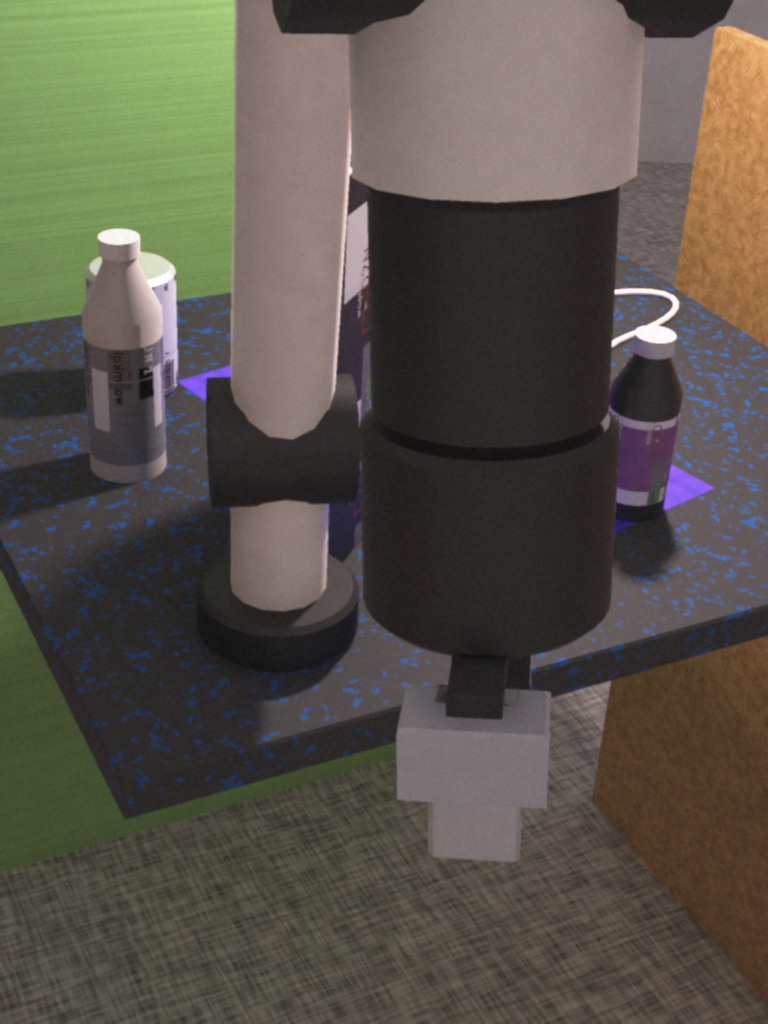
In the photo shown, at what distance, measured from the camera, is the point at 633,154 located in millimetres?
326

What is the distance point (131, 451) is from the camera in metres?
1.168

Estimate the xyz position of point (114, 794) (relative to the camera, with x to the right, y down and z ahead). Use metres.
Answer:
(-0.161, 0.169, 0.916)

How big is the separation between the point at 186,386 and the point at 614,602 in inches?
17.71

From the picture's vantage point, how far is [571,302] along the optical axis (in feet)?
1.074

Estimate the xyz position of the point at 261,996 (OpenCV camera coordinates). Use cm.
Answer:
(-14.9, 58.9, 186.0)

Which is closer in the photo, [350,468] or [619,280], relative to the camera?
[350,468]

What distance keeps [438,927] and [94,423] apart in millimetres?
1046

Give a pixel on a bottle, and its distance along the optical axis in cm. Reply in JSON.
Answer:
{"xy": [124, 365], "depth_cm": 112.9}

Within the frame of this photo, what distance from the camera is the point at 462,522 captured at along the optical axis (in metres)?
0.341

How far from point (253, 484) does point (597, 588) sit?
57.9cm

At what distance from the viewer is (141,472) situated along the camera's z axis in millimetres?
1180

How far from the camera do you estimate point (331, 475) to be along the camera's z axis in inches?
36.53

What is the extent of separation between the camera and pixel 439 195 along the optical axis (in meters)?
0.312

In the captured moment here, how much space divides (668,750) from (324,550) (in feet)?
3.632

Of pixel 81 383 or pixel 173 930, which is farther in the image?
pixel 173 930

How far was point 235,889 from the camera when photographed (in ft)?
6.587

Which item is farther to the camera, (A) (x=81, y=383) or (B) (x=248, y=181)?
(A) (x=81, y=383)
